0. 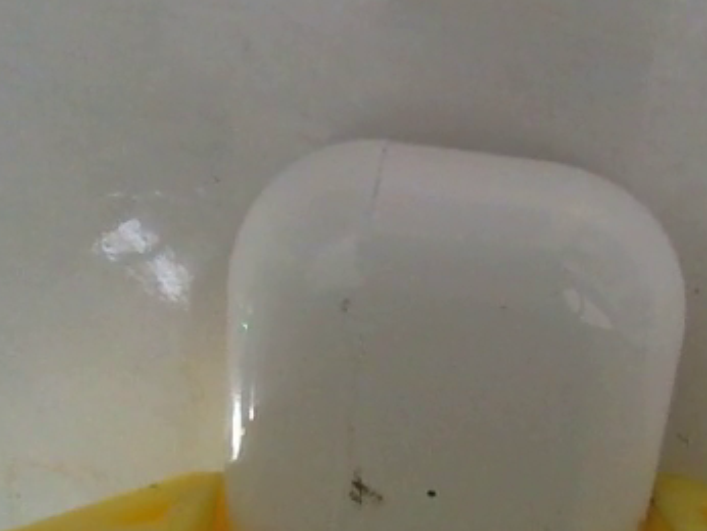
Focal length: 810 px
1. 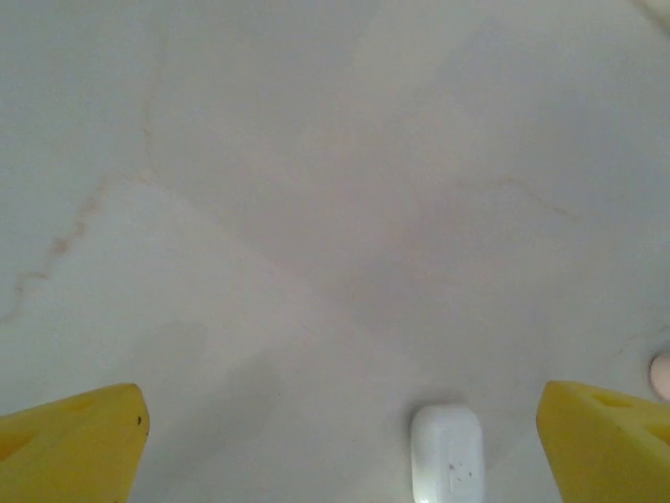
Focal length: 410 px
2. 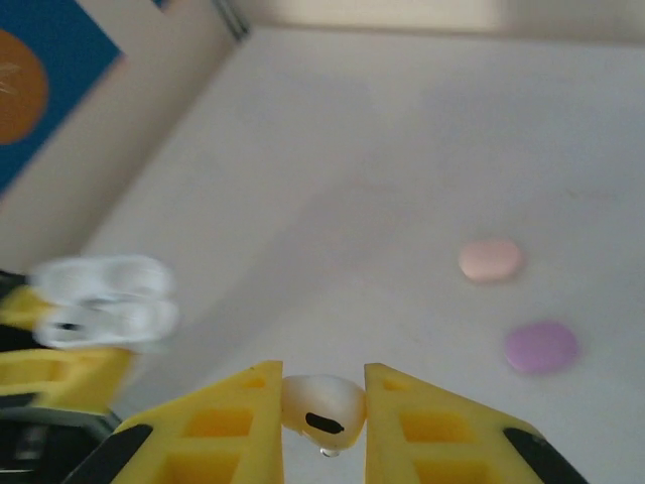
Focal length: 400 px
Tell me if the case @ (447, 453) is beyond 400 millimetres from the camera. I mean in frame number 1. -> Nope
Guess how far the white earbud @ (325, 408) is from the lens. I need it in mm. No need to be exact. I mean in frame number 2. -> 87
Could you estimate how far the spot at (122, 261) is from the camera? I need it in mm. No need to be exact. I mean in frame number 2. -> 177
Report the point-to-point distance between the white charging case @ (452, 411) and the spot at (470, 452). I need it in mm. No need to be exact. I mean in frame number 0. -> 5
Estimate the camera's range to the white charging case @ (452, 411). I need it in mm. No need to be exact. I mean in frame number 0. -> 76
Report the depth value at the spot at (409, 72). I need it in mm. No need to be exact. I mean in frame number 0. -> 83
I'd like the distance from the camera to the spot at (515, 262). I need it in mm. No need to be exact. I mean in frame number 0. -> 72
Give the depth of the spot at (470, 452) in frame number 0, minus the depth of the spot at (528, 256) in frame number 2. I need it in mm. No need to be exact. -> -337
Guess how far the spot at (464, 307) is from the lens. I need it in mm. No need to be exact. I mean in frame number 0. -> 73
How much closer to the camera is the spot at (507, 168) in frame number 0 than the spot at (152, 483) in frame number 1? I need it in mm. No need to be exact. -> 114
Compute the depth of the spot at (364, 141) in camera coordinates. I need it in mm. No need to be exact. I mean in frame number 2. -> 569
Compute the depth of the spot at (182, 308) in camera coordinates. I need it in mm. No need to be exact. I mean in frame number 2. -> 544
